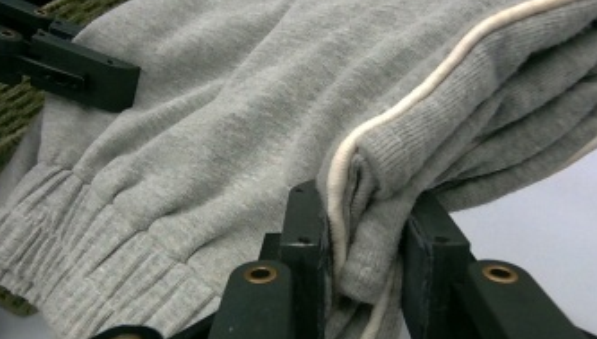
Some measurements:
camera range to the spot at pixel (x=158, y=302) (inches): 5
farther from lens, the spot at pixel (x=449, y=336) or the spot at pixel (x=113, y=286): spot at pixel (x=113, y=286)
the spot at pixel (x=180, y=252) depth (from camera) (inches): 5
